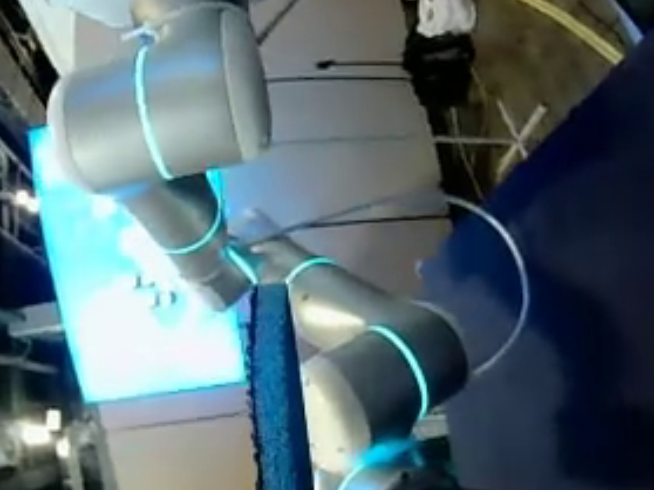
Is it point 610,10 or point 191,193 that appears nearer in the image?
point 191,193

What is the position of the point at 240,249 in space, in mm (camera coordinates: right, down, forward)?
(-118, 5, 676)

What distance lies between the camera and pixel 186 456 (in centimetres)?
206.9

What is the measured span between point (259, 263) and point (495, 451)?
1.760 feet

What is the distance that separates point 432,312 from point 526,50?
5.618 feet

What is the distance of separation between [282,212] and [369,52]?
1.02 meters

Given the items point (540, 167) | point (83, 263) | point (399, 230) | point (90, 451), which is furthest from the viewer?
point (90, 451)

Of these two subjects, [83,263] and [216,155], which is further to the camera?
[83,263]

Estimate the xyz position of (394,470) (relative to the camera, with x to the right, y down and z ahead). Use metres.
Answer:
(0.057, 0.182, 0.372)

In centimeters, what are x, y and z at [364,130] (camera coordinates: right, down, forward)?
(18.8, -58.6, 246.2)

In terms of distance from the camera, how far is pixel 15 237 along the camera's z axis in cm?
575.5

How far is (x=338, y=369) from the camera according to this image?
1.381 feet

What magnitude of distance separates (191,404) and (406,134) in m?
1.69

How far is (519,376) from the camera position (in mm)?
724

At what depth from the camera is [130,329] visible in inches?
65.11

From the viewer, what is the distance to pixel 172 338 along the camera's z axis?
67.09 inches

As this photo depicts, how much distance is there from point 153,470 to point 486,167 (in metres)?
2.11

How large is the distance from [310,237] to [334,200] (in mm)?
225

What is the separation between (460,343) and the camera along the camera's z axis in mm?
469

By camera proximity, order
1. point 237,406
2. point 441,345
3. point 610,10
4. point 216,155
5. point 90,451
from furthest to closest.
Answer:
point 90,451, point 237,406, point 610,10, point 441,345, point 216,155

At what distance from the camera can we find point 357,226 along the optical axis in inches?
92.34

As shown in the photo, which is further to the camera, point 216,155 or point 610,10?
point 610,10

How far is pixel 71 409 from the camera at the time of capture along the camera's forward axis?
608.5 cm
